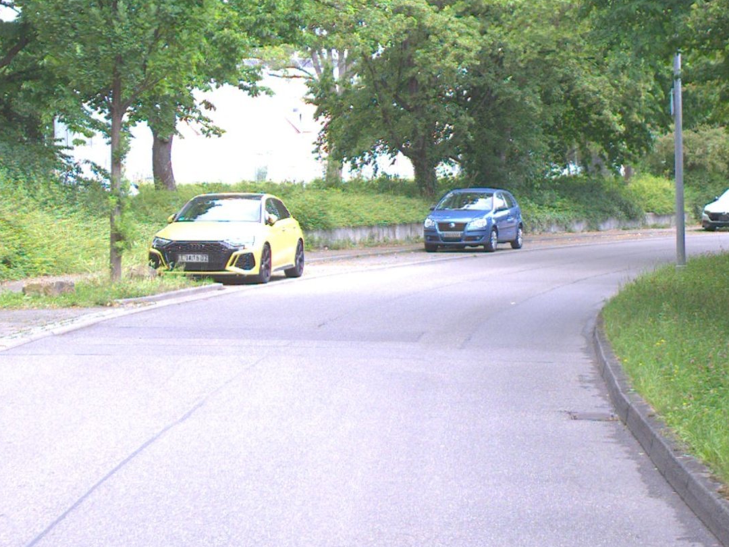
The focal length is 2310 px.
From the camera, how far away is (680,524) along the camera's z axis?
1110 cm

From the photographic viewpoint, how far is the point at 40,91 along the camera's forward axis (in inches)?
1834

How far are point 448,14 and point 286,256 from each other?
22.0 meters

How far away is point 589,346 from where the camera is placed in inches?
924

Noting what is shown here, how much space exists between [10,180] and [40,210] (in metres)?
0.77

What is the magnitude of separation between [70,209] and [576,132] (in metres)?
36.1

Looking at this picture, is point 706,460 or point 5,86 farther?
point 5,86

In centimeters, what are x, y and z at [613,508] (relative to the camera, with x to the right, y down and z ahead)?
(124, 116, 1161)

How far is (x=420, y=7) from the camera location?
2256 inches

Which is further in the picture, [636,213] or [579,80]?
[636,213]

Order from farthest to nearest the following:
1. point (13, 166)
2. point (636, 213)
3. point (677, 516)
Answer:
point (636, 213)
point (13, 166)
point (677, 516)

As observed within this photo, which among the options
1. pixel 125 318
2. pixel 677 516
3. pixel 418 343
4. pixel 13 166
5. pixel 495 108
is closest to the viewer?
pixel 677 516

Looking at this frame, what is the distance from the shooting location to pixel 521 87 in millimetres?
61600

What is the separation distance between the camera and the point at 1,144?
46.0m

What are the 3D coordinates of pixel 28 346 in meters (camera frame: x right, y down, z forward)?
(-3.20, 0.70, 22.03)

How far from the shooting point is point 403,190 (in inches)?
2702

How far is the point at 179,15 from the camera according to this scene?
3139cm

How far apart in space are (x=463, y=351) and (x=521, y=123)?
43.1m

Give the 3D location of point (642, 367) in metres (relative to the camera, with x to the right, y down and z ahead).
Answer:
(2.24, 0.76, 18.72)

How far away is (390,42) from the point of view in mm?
55631

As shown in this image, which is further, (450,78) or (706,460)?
(450,78)

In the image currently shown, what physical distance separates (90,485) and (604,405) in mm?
6229

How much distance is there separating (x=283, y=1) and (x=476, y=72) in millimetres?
14532
